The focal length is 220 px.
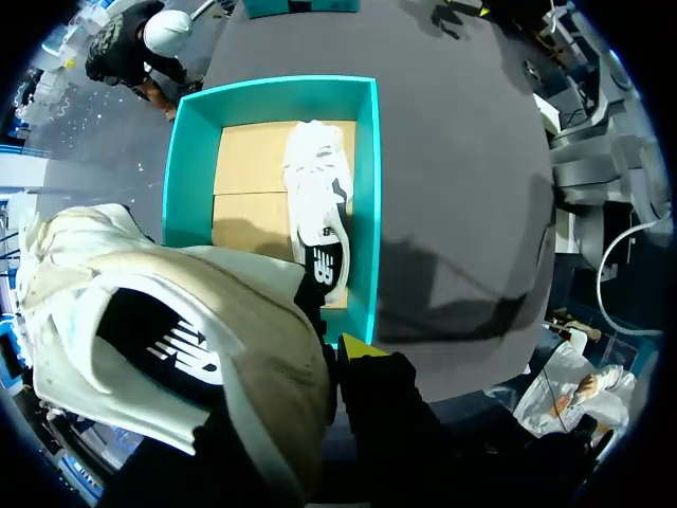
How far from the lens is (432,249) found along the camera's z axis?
1.334 feet

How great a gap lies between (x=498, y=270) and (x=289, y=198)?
47.6 centimetres

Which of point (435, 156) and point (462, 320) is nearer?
point (435, 156)

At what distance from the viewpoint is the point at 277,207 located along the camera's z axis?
38.9 centimetres

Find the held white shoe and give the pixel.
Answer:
(159, 348)

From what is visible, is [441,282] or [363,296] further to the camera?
[441,282]

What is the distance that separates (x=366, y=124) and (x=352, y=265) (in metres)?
0.23

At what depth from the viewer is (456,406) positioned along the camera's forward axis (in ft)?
4.06

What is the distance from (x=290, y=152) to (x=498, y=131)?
19.83 inches

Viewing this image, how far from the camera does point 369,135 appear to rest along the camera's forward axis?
272mm

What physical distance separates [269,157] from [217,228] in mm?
166

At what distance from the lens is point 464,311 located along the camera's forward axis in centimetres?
42.4

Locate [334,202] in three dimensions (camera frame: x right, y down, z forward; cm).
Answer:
(0.5, -7.0, 30.3)

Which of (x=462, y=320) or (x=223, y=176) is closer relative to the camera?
(x=223, y=176)

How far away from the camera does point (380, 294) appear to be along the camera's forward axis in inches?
16.34

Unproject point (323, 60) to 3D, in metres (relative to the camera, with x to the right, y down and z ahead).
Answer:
(-0.018, -0.423, 0.355)

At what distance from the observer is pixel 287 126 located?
37.0 centimetres

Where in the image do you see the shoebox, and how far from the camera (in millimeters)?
(370, 191), 276 millimeters

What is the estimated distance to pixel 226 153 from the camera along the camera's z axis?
37.2cm
